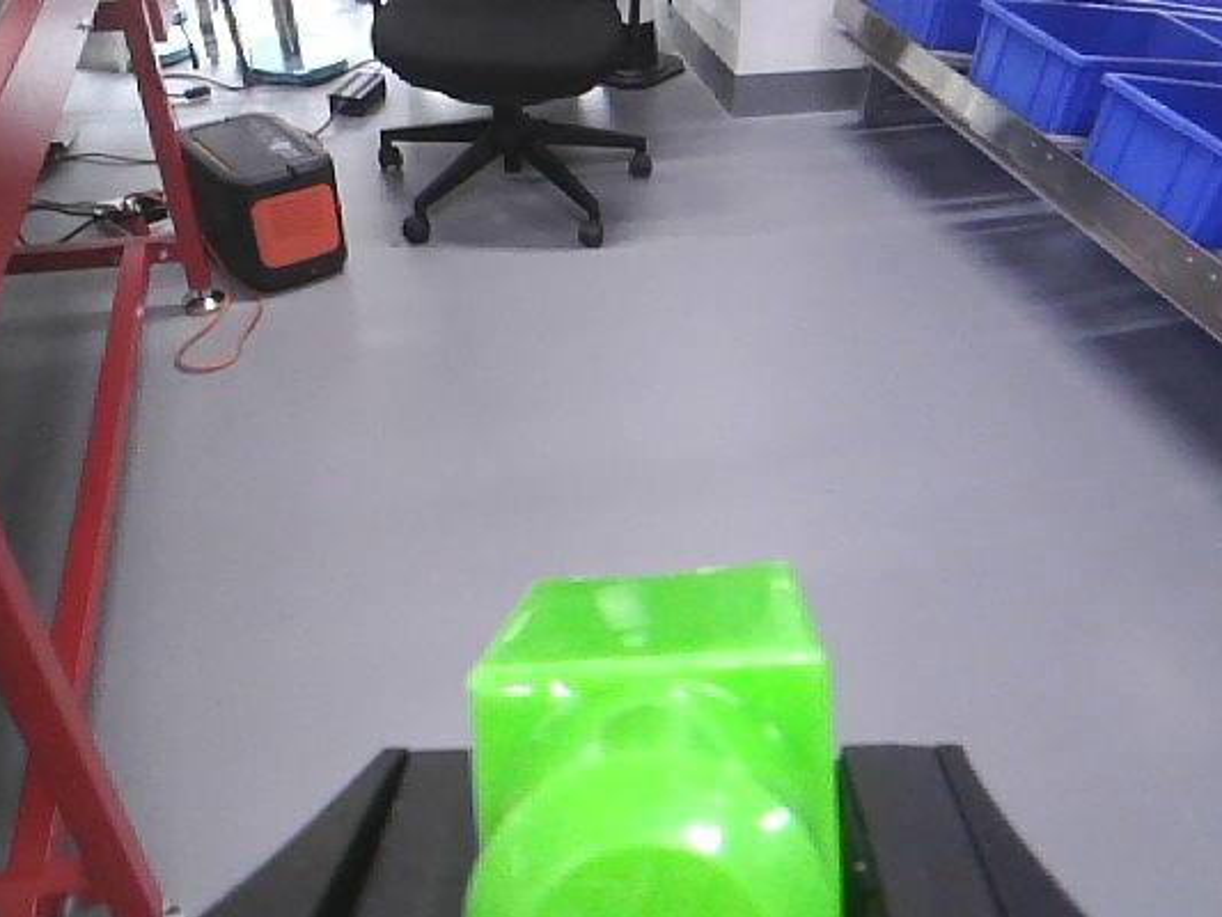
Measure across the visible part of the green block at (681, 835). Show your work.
Actual span ≈ 2.9 cm
Edges: (483, 844), (838, 828)
Span in the image = √((838 - 483)² + (844 - 828)²) = 355 px
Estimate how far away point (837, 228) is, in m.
2.640
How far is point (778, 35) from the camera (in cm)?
303.2
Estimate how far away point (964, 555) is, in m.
1.765
